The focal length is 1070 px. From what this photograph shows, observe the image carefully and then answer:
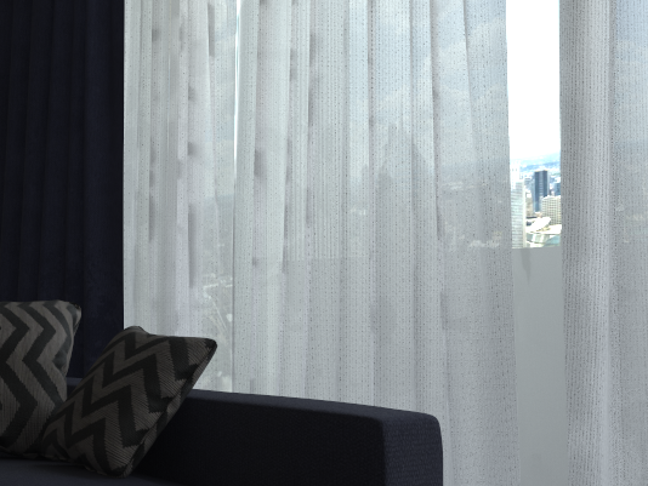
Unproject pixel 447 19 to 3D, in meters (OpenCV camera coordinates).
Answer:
(0.33, -0.59, 2.85)

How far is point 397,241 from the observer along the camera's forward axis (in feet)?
9.77

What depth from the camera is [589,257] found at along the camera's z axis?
8.13ft

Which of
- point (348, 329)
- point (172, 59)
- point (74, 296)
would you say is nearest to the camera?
point (348, 329)

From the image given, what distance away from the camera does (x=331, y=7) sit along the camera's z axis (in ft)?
10.5

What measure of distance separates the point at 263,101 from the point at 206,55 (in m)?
0.45

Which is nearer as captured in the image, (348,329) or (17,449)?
(17,449)

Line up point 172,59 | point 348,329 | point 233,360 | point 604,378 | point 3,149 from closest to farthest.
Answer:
point 604,378, point 348,329, point 233,360, point 172,59, point 3,149

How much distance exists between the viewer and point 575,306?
8.14 ft

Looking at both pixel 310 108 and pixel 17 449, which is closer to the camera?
pixel 17 449

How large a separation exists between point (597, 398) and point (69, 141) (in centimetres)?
247

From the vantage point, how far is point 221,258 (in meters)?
3.54

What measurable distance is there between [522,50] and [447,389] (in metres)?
0.90

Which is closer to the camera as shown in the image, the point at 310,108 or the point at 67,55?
the point at 310,108

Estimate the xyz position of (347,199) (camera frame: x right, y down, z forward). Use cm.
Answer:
(7, -13, 310)

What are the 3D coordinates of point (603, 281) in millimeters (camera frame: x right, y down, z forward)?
(625, 86, 2463)

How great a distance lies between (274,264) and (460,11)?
0.98 m

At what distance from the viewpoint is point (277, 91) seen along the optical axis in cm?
337

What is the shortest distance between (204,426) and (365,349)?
28.4 inches

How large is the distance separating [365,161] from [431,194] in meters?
0.29

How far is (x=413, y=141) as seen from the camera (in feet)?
9.57

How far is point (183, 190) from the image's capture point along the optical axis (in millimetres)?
3717

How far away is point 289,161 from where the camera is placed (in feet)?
10.8
